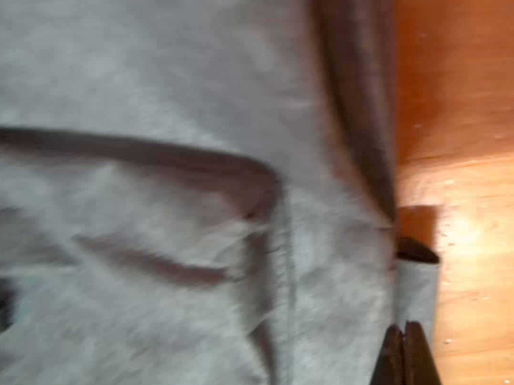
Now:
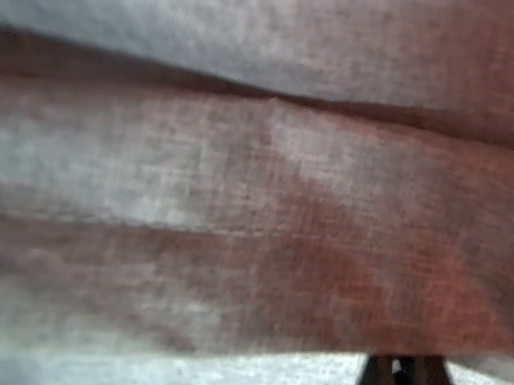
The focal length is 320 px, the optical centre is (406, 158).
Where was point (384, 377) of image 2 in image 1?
on the gripper
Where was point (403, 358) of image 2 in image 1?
on the gripper
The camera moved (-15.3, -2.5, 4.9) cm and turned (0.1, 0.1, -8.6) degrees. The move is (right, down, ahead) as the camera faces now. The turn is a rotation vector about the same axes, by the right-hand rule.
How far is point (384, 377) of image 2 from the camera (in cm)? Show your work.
Match in image 1: it moves with the camera, so can't triangulate
Estimated depth ≈ 7.2 cm
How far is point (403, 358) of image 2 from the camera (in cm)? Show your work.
Match in image 1: it moves with the camera, so can't triangulate
Estimated depth ≈ 9.5 cm
